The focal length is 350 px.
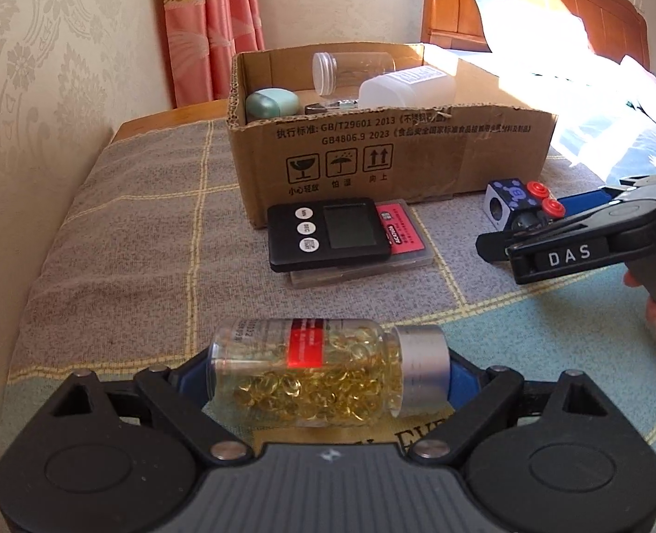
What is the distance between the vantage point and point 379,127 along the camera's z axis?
0.197 metres

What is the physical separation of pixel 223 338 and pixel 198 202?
0.537 feet

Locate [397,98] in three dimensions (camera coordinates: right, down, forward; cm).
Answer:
(4.9, -11.9, 22.1)

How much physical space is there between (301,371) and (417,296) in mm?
100

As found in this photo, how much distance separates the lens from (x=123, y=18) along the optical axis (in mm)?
389

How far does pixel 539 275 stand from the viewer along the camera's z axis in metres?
0.146

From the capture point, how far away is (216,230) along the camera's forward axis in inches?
9.30

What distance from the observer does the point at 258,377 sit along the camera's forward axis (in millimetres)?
119

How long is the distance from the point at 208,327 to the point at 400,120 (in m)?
0.167

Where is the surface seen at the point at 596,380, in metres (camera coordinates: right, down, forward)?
(0.159, 0.067, 0.150)

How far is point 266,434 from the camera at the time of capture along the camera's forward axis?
137mm

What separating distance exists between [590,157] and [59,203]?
3.089ft

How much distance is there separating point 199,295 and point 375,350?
118 millimetres

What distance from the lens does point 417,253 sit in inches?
8.16

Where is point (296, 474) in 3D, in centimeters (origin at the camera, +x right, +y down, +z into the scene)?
(-0.6, 3.7, 5.3)

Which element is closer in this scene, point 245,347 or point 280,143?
point 245,347

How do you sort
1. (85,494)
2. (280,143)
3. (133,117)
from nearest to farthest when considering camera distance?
(85,494) < (280,143) < (133,117)

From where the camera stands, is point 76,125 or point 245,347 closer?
point 245,347

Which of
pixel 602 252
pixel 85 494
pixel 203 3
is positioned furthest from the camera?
pixel 203 3

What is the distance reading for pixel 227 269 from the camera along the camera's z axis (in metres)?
0.208

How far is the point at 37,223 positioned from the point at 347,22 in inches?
55.19

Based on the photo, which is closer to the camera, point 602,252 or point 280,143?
point 602,252

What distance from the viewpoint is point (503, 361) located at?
0.165m
